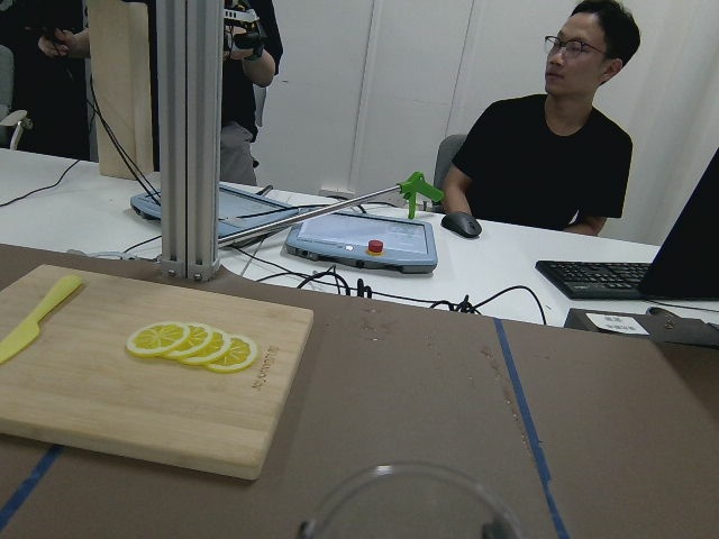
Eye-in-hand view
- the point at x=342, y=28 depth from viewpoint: 228.7 cm
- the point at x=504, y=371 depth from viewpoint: 57.8 cm
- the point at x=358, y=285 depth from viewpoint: 73.6 cm
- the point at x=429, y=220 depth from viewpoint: 128.5 cm
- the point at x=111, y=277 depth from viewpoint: 60.8 cm
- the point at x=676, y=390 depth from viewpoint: 59.0 cm
